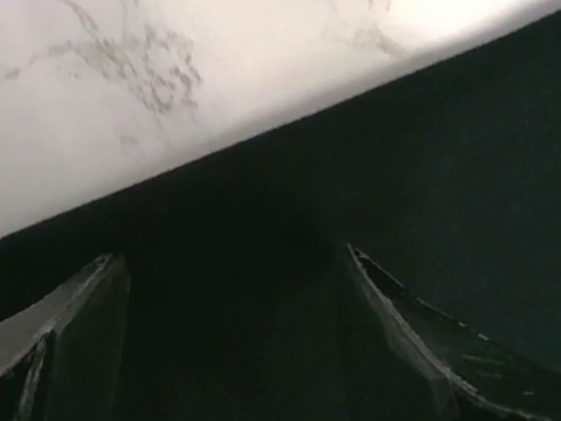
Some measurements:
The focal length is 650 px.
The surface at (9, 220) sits 14.5 centimetres from the camera.
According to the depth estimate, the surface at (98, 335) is 11.5 centimetres from the camera.
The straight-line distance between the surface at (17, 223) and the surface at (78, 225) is 1.5 centimetres.
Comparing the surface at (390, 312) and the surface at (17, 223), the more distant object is the surface at (17, 223).
